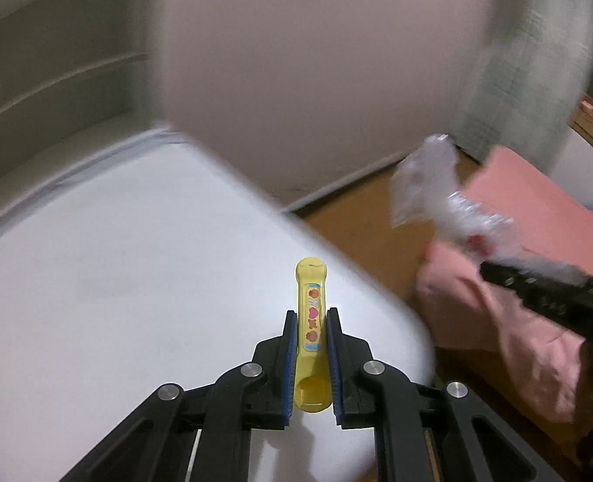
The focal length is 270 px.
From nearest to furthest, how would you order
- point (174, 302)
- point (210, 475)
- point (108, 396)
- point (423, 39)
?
point (210, 475)
point (108, 396)
point (174, 302)
point (423, 39)

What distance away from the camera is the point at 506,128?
5.952ft

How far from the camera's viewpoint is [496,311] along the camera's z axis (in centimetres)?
46.3

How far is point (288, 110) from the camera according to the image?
0.77 metres

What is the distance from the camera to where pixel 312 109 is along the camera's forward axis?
0.83 meters

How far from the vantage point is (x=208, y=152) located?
0.66 meters

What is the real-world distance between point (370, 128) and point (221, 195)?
1116 mm

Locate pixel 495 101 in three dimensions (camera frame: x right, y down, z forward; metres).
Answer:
(1.842, -1.351, 1.771)

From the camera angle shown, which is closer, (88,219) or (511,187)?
(88,219)

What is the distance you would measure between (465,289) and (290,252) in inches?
18.91

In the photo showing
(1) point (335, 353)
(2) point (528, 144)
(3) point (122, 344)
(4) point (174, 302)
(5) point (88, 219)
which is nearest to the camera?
(1) point (335, 353)

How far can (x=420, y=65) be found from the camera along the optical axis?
3.617 ft

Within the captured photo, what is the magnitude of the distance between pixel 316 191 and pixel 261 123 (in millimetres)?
510

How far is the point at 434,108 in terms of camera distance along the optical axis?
1.56 meters

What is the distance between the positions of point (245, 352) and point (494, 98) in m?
2.85

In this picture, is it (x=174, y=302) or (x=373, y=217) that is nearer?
(x=174, y=302)

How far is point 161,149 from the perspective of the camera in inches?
12.93

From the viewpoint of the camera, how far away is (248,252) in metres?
0.22

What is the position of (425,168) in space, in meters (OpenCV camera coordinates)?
(0.080, -0.046, 0.151)

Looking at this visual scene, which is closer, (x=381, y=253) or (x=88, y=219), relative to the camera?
(x=88, y=219)

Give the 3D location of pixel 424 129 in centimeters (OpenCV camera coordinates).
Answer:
(90.1, -80.6, 165.8)

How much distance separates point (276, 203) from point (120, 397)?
94.6 cm

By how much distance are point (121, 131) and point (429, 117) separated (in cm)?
187.1
